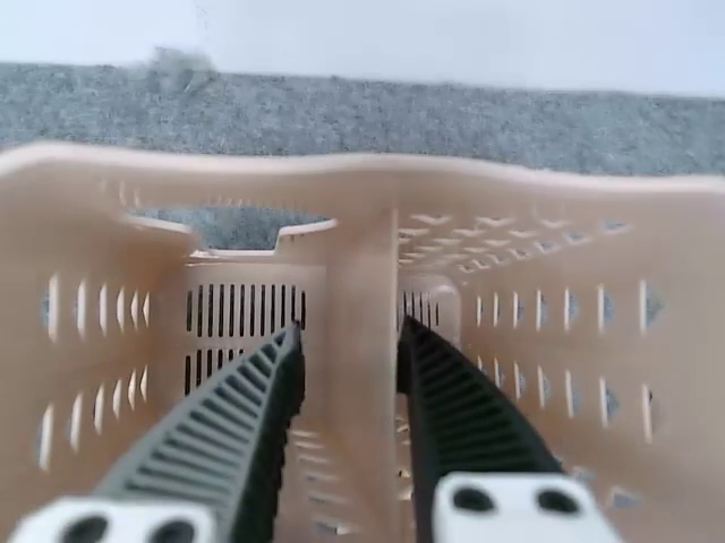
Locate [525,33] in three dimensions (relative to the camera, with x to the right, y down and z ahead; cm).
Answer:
(7.9, -10.8, 23.7)

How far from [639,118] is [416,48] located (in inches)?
4.42

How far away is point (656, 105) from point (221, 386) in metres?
0.245

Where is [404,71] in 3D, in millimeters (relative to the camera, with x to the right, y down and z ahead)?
(23, -88, 230)

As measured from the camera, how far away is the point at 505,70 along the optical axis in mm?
234

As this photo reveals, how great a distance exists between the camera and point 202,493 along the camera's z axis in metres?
0.080

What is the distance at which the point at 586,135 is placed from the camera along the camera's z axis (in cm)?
24.1

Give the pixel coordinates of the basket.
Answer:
[359,273]

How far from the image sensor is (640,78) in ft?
0.801

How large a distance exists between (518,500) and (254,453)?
0.044 m

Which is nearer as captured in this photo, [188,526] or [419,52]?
[188,526]

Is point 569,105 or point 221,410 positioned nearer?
point 221,410

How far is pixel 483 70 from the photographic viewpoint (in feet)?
0.765

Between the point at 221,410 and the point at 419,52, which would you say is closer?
the point at 221,410

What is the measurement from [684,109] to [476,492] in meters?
0.251

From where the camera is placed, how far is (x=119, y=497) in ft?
0.256

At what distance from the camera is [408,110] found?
229mm

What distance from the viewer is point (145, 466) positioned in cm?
8.5
